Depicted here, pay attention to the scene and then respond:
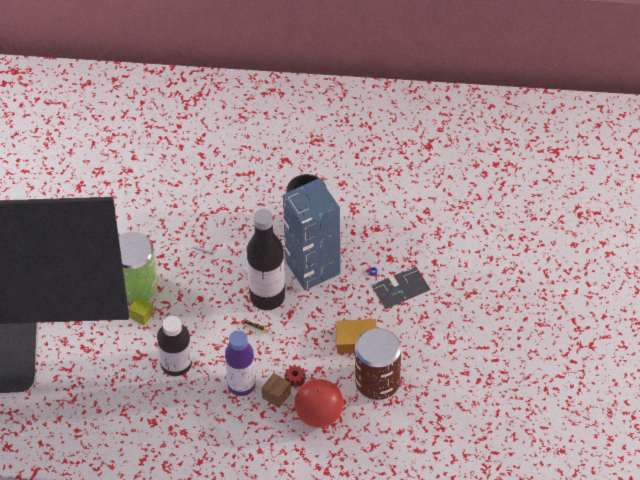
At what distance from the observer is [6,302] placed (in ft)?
13.93

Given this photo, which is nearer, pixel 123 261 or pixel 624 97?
pixel 123 261

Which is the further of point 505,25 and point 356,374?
point 505,25

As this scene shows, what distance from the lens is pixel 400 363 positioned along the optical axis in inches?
167.86

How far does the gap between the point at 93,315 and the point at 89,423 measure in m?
0.18

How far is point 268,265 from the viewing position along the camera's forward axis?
4.30 metres

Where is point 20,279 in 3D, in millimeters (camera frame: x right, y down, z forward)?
(-476, 63, 4192)

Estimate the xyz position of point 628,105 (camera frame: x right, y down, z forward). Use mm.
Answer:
(543, -237, 4641)

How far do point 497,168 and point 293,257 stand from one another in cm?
41.8

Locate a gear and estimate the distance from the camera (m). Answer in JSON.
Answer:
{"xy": [295, 375], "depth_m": 4.330}

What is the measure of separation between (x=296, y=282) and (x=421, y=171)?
314mm

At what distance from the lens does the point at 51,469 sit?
4238 mm

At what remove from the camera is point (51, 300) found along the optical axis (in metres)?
4.25

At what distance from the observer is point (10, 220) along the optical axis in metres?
4.06

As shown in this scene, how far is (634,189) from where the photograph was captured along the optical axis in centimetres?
453.7

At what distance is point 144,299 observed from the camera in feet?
14.39

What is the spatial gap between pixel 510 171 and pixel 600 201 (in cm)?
16.5
